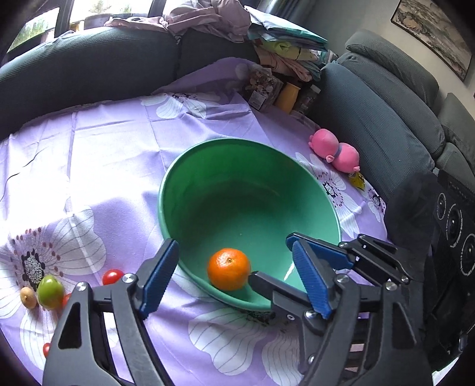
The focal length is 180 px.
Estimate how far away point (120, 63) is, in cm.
30.1
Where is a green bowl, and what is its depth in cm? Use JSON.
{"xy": [237, 154], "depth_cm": 24.7}
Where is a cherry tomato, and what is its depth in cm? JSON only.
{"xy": [112, 276], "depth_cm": 13.1}
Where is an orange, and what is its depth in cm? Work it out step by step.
Pixel: (229, 269)
Edges: (206, 269), (251, 269)
Span in the image = 251 − 206 = 45 px
Real span ≈ 4.5 cm
Distance = focal length × real span / span in the image = 180 × 4.5 / 45 = 18.0 cm
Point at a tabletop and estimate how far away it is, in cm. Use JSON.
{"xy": [119, 154], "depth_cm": 24.4}
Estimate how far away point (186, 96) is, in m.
0.420
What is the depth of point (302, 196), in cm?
25.3
